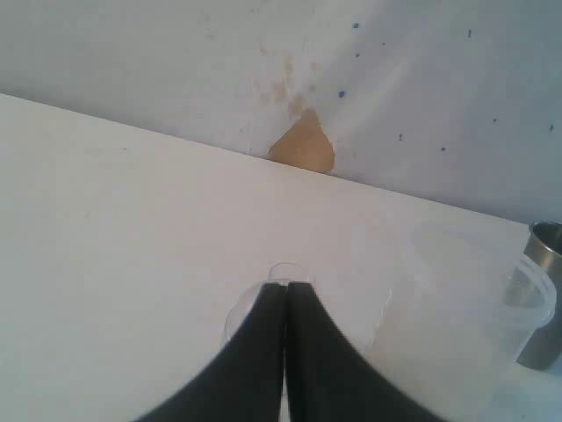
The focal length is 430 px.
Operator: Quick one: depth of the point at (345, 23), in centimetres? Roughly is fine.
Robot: 61
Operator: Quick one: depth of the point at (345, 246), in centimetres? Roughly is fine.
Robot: 53
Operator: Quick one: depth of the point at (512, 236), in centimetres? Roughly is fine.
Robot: 66
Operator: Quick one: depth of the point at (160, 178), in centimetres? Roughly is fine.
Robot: 57
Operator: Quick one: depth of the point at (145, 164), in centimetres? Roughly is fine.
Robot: 59
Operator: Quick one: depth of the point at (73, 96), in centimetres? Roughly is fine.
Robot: 71
